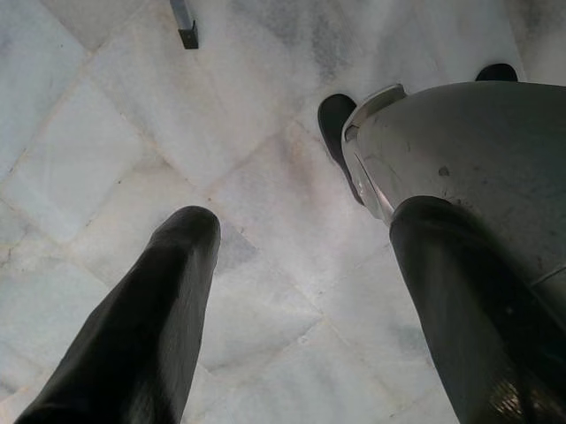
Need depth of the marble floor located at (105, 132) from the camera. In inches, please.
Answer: 23 in.
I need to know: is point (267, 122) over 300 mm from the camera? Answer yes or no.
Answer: Yes.
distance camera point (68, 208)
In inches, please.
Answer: 24 in.
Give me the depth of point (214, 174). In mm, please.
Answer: 591 mm.
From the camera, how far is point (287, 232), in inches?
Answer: 24 in.
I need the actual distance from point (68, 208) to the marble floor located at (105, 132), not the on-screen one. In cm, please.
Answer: 15 cm.
